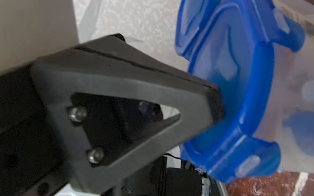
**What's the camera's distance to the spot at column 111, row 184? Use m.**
0.142 meters

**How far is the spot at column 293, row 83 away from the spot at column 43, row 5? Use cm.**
12.8 centimeters

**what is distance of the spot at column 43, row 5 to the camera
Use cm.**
14.7 centimeters

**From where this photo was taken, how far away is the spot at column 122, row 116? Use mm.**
151 millimeters

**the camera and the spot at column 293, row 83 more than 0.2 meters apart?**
no

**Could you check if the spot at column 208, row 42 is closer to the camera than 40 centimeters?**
yes

